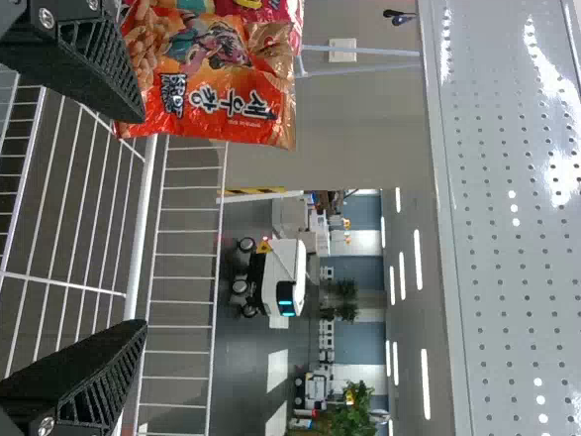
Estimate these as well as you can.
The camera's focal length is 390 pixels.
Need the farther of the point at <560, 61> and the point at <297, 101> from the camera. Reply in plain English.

Farther: the point at <297, 101>

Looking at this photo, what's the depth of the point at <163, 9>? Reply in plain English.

About 44.6 cm.

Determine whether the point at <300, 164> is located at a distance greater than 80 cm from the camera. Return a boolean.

True

